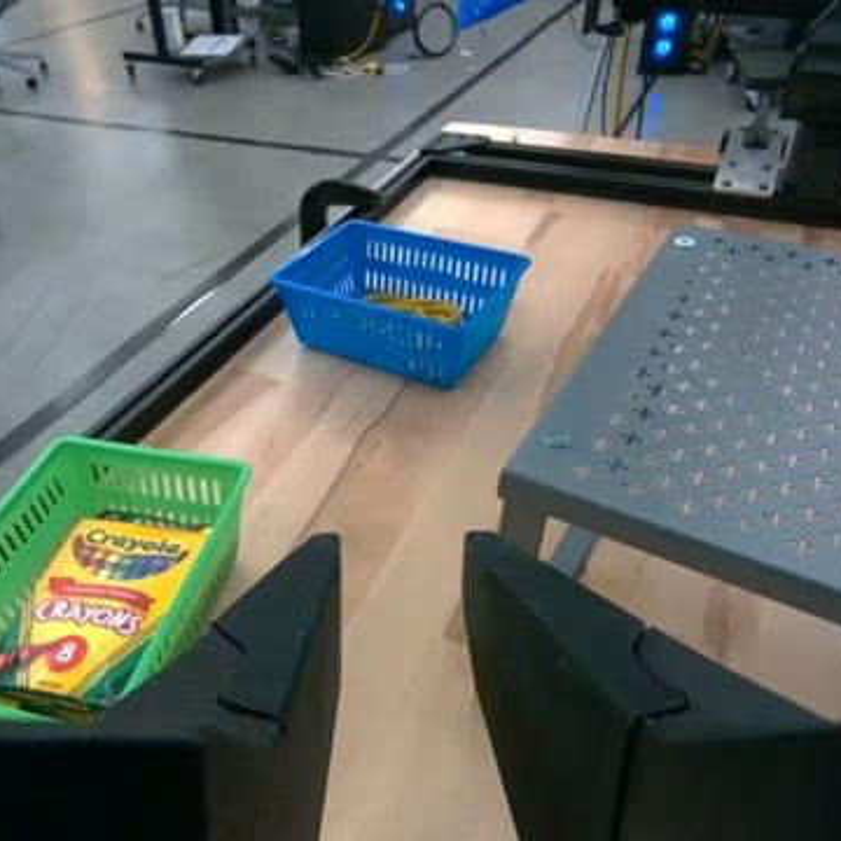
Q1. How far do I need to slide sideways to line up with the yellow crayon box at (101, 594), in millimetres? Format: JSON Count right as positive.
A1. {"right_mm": -119}

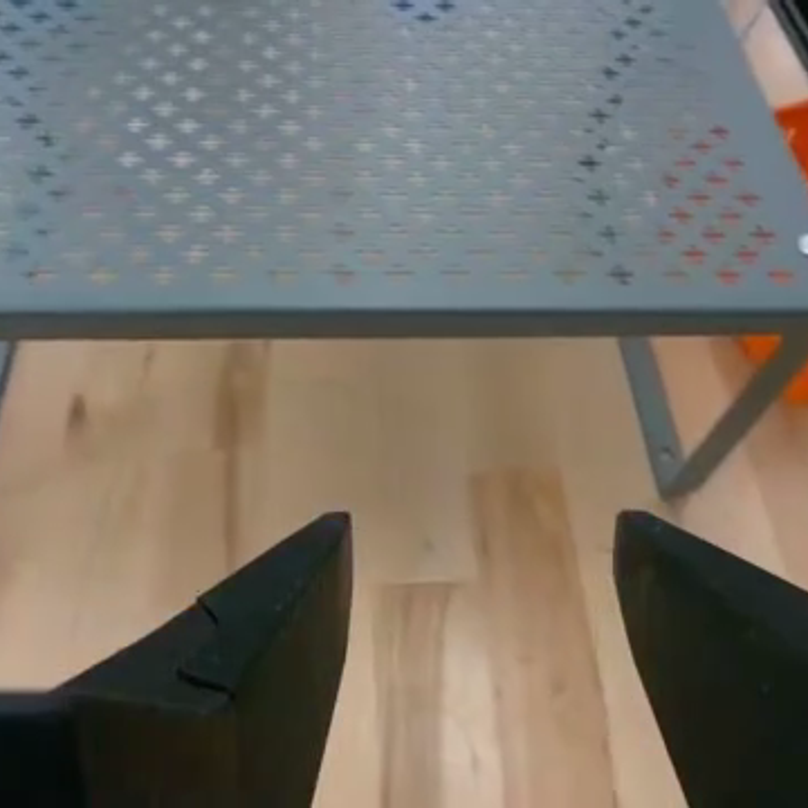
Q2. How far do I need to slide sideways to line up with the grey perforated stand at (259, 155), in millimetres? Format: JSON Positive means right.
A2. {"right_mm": -60}

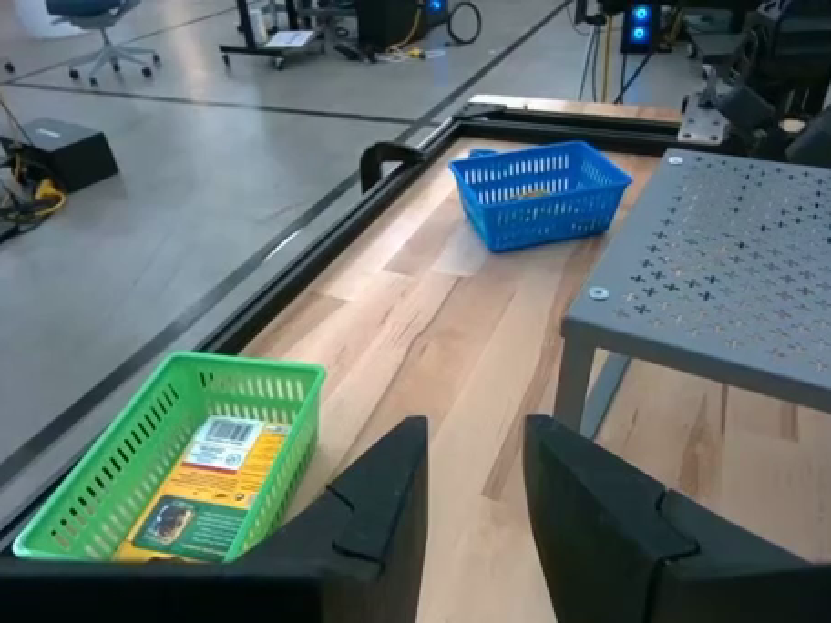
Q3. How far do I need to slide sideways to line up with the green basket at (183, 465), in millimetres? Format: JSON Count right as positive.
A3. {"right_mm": -160}

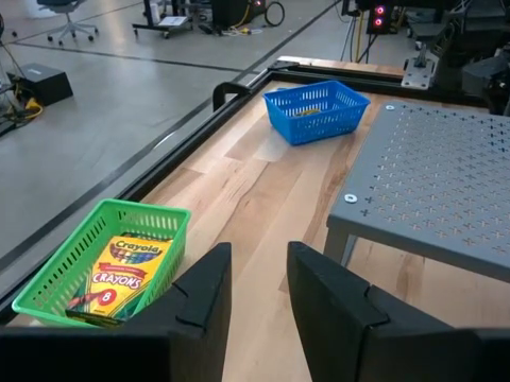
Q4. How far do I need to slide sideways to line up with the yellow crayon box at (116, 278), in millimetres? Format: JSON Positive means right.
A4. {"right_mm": -122}

